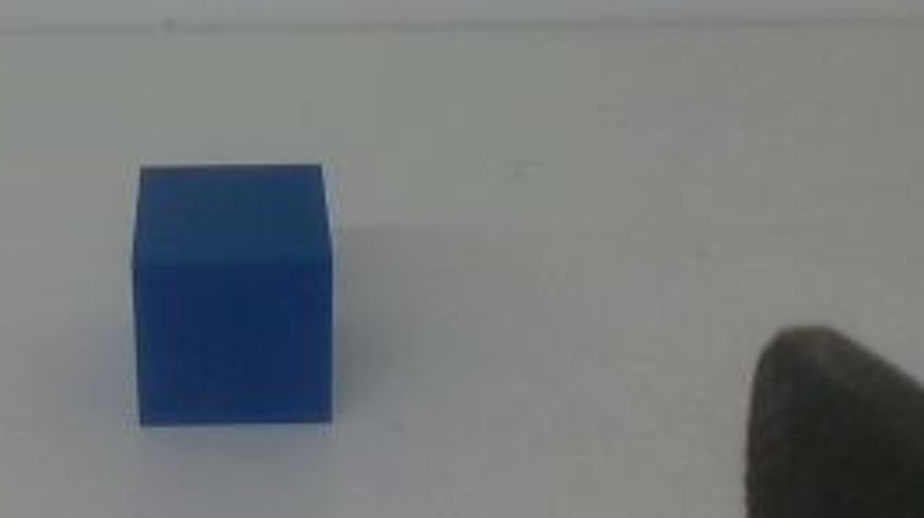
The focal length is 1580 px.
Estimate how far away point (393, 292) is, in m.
0.482
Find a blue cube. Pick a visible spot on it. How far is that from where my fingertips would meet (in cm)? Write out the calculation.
Where the fingertips would meet: at (287, 471), depth ~ 11.9 cm
Blue cube: at (229, 218), depth ~ 41.8 cm
Forward = object depth - fingertip depth = 41.8 - 11.9 = 29.9 cm
Right of the fingertips ~ -0.5 cm
Down from the fingertips ~ 1.1 cm
Straight-line distance = sqrt(forward**2 + right**2 + down**2) = sqrt(29.9**2 + (-0.5)**2 + 1.1**2) = 29.9 cm
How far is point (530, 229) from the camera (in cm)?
51.3
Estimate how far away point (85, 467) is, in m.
0.411
